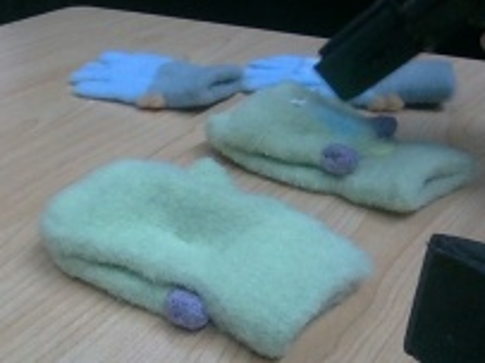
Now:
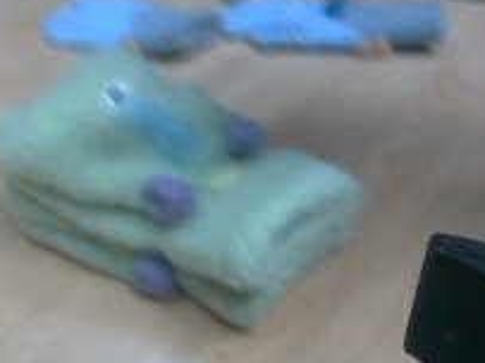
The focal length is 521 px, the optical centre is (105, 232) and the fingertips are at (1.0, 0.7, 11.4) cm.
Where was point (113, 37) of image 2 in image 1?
[140, 92]
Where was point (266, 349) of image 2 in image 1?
out of view
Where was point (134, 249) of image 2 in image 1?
[168, 284]
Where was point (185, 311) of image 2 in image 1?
[215, 343]
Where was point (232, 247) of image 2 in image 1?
[260, 280]
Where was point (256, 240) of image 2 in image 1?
[285, 275]
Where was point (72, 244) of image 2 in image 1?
[108, 280]
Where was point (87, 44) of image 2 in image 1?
[116, 98]
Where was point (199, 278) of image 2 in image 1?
[229, 310]
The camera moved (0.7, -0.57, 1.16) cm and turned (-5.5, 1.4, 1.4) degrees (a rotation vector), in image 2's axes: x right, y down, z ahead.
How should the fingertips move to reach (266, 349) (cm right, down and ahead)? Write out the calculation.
Match in image 1: out of view, so can't triangulate
Depth by eye ≈ 15.3 cm
Right of the camera = (x - centre x) * depth / focal length = (266 - 105) * 15.3 / 521 = 4.7 cm
Down from the camera = (y - centre y) * depth / focal length = (349 - 232) * 15.3 / 521 = 3.4 cm
From the fingertips = (right, down, depth) - fingertips = (4.7, 3.4, 15.3) - (1.0, 0.7, 11.4) = (3.7, 2.7, 3.9) cm
If I closed now, would that point be between the fingertips? no
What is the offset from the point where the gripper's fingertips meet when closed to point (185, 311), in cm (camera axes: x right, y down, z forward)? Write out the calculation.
Match in image 1: (215, 343)
Lens distortion: small
Without the rotation = (215, 343) rotated by (5.5, -1.4, -1.4) degrees = (202, 289)
Shift in y = 289 - 311 = -22 px
Pixels from centre = 289 - 232 = 57 px
Depth = (focal length * move down - pixels from centre * move ahead) / shift = (521 * (-0.57) - 57 * 1.16) / (-22) = (-296.97 - 66.12) / (-22) = -363.09 / (-22) = 16.5 cm
Right of the camera = (x - centre x) * depth / focal length = (185 - 105) * 16.5 / 521 = 2.5 cm
Down from the camera = (y - centre y) * depth / focal length = (311 - 232) * 16.5 / 521 = 2.5 cm
From the fingertips = (right, down, depth) - fingertips = (2.5, 2.5, 16.5) - (1.0, 0.7, 11.4) = (1.5, 1.8, 5.1) cm
If I closed now, would that point be between the fingertips? no
